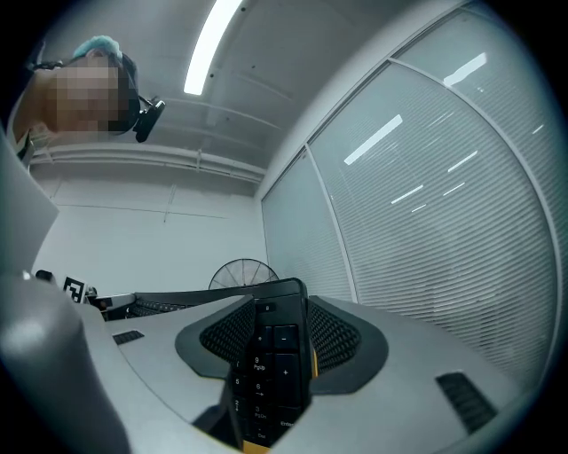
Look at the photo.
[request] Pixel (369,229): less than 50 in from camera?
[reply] yes
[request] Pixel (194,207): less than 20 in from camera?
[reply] no
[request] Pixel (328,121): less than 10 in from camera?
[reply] no
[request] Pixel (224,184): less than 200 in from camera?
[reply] yes
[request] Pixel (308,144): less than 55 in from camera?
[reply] yes
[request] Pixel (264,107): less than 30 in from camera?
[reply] no
